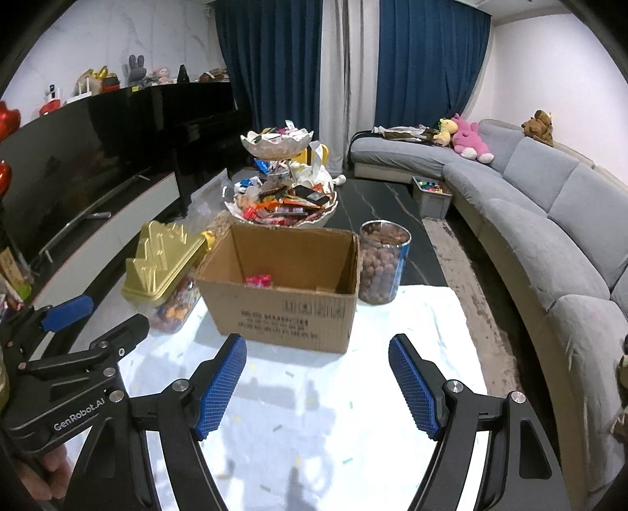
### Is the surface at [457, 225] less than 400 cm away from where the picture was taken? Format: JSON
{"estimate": true}

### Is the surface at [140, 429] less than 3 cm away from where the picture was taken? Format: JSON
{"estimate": false}

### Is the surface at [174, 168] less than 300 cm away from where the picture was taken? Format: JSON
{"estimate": true}

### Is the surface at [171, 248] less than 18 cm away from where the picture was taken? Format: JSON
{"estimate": false}

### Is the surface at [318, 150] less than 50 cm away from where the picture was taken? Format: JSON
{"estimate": false}

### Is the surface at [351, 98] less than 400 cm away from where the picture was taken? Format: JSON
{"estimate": true}

